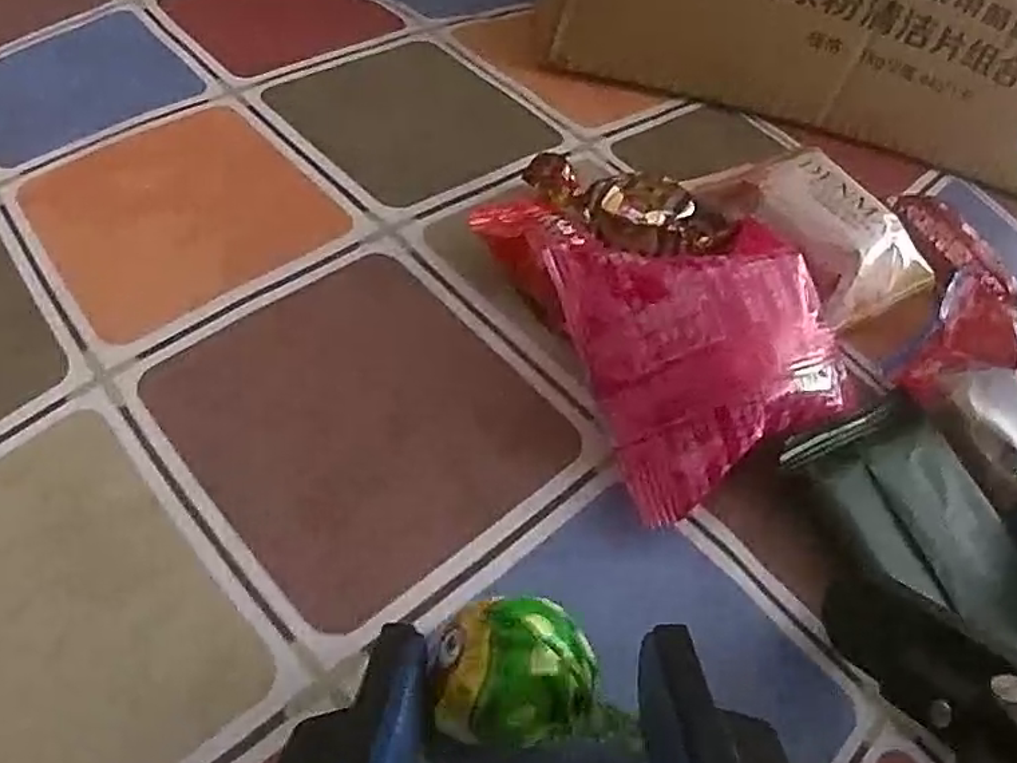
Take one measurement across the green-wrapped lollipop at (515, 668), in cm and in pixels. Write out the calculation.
Physical size ~ 2.2 cm
Opposite edges: (502, 597), (530, 747)
Size in the image = sqrt((530 - 502)**2 + (747 - 597)**2) = 153 px
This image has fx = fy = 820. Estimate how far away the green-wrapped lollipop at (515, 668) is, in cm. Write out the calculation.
Distance from the camera = focal length * physical size / size in the image = 820 * 2.2 / 153 = 11.8 cm
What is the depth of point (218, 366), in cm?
15.6
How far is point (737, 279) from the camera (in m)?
0.154
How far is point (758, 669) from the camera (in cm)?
14.3
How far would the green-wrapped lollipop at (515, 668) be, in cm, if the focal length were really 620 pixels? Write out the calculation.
Distance from the camera = focal length * physical size / size in the image = 620 * 2.2 / 153 = 8.9 cm
